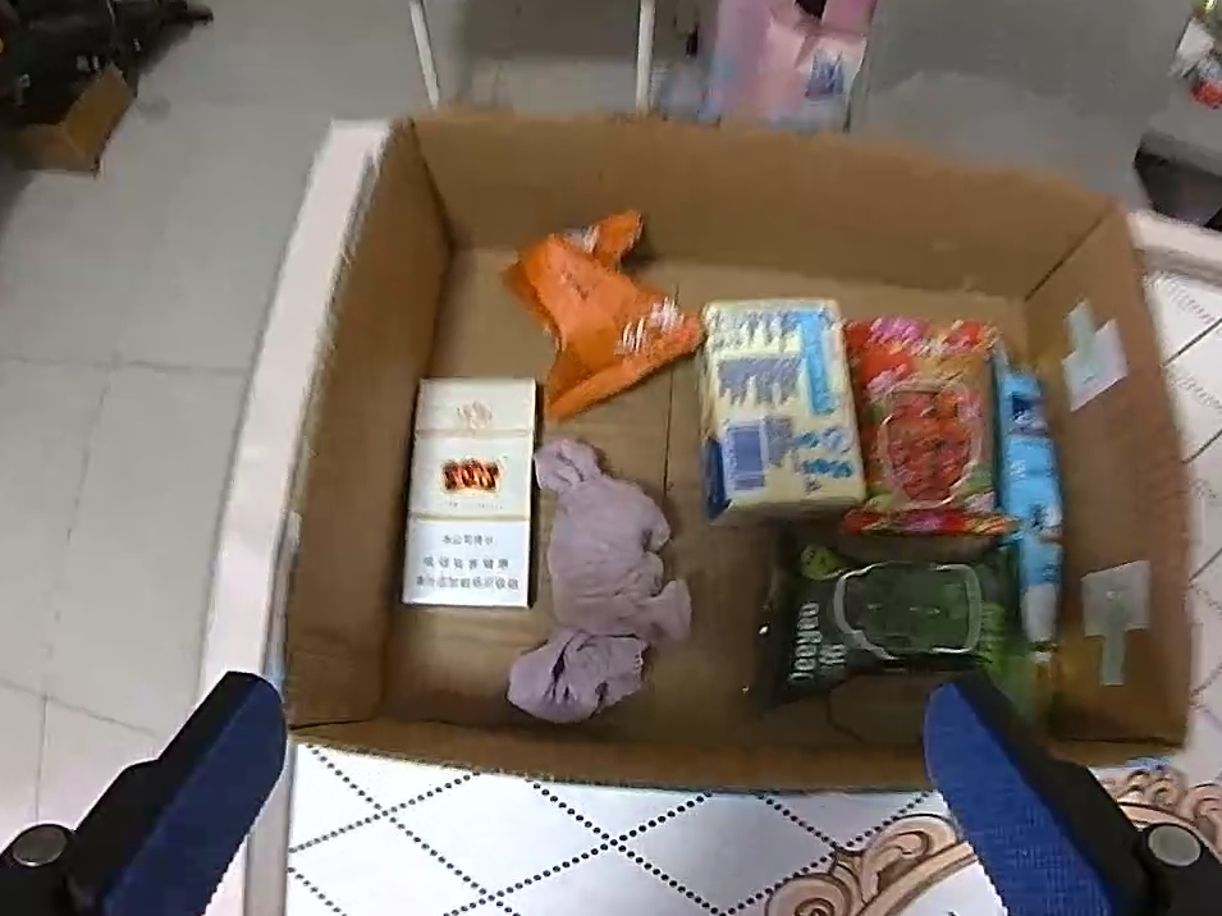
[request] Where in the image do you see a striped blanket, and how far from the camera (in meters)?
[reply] Not in the image
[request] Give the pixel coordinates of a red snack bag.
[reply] <927, 427>
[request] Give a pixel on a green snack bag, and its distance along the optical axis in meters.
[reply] <896, 615>, 0.302 m
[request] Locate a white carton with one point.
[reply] <466, 494>
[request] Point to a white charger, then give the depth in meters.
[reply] White charger not visible
